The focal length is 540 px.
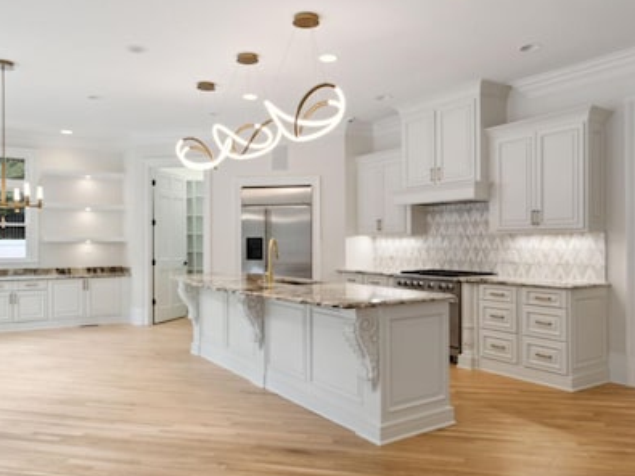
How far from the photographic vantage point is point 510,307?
16.3ft

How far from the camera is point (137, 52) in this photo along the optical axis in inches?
175

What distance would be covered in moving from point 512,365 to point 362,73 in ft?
9.84

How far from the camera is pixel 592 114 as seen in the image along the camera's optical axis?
4.71m

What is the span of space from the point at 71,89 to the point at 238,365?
3.31m

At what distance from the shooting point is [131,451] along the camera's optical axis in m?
3.13

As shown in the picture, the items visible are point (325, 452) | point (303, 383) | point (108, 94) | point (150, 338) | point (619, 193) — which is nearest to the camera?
point (325, 452)

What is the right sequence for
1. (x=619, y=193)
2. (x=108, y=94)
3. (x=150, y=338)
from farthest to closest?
(x=150, y=338) > (x=108, y=94) > (x=619, y=193)

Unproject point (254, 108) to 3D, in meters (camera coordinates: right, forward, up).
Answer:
(-0.76, 6.49, 1.55)

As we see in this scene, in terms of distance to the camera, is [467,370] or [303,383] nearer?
[303,383]

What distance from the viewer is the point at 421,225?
6.56 metres

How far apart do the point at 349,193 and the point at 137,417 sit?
4.29 m

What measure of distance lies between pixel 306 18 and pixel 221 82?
6.14 ft

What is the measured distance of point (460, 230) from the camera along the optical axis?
6138 mm

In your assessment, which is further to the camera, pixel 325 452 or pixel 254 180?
pixel 254 180

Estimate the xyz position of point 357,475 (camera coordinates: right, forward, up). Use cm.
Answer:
(21, 285, -126)

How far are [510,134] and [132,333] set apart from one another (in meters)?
5.20

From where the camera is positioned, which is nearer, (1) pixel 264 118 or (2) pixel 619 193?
(2) pixel 619 193

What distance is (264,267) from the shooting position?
290 inches

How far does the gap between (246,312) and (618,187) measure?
336 cm

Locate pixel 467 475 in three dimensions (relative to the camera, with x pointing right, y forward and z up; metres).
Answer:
(0.78, 2.86, -1.25)

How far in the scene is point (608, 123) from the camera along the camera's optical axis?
487 cm

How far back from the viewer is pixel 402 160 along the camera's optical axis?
6.20m
